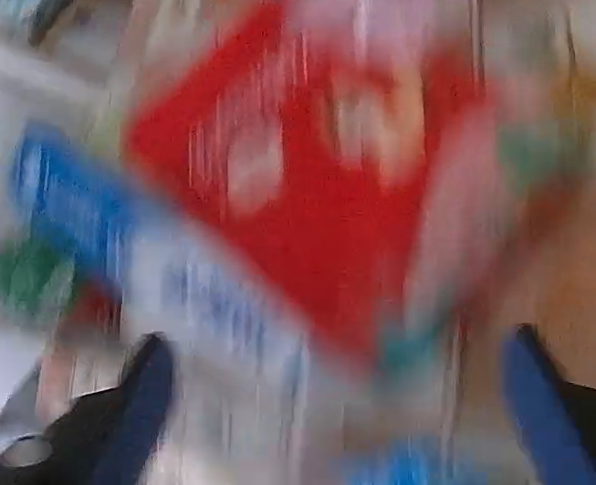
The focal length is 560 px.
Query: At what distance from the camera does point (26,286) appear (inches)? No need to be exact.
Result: I'd say 13 inches.
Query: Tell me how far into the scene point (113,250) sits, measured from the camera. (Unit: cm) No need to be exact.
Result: The depth is 28 centimetres.
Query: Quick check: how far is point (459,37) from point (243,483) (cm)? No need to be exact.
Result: It's about 28 centimetres.
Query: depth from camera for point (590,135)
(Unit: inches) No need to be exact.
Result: Somewhere near 8 inches.
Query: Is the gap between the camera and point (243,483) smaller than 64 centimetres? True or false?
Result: True.
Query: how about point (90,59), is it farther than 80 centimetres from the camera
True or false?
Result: True.
